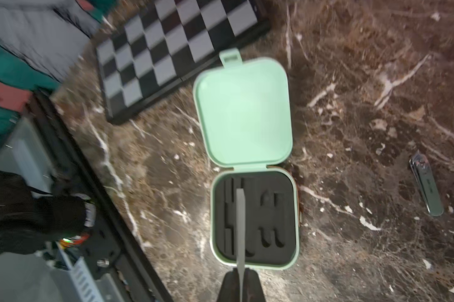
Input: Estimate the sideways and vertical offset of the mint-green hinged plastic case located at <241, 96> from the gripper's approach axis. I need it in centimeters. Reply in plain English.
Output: The alignment correction needed for the mint-green hinged plastic case located at <241, 96> in the gripper frame is 0.2 cm to the right and 4.9 cm up.
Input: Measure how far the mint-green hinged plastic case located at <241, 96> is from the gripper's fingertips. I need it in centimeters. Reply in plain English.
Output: The mint-green hinged plastic case located at <241, 96> is located 17.2 cm from the end effector's fingertips.
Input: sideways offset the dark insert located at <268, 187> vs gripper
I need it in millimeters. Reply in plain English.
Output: The lateral move that lines the hand up with the dark insert located at <268, 187> is 35 mm to the right.
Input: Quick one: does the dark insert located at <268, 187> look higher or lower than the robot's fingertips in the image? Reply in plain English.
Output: In the image, the dark insert located at <268, 187> appears higher than the robot's fingertips.
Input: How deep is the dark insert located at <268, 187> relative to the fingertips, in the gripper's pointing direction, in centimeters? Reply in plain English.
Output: The approach-axis offset between the TCP and the dark insert located at <268, 187> is 14.9 cm.
